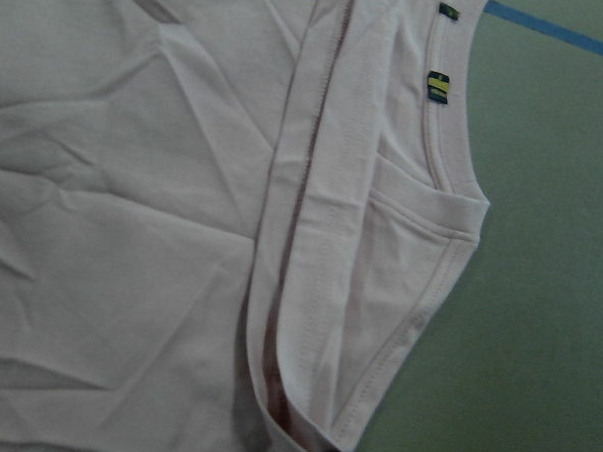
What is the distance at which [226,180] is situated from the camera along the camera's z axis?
0.196m

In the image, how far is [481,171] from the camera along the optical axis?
0.232 metres

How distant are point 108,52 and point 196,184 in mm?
69

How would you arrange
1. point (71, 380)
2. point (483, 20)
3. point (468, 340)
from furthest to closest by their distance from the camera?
point (483, 20)
point (468, 340)
point (71, 380)

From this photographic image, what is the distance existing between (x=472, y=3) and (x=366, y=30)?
0.073m

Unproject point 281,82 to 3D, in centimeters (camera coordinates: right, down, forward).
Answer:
(-0.9, -6.6, 21.6)

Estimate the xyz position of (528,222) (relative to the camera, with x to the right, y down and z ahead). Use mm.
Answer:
(112, -2, 230)

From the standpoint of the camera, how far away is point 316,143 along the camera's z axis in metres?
0.211

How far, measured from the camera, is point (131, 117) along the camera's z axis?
19.3cm

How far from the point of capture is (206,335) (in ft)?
0.577

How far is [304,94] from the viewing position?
0.711 ft

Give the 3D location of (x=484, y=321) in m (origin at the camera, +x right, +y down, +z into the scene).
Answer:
(0.082, 0.043, 0.208)

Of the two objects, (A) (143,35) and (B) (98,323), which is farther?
(A) (143,35)

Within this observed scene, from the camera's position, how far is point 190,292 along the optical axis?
0.179 meters

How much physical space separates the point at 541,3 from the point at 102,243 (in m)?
0.279

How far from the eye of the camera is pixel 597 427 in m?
0.207

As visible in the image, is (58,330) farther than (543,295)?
No

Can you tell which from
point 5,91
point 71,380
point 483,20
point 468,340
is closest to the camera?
point 71,380

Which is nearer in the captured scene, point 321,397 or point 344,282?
point 321,397

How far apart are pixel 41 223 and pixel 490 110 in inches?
8.48

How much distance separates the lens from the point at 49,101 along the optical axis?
185mm

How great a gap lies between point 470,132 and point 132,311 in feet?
0.588
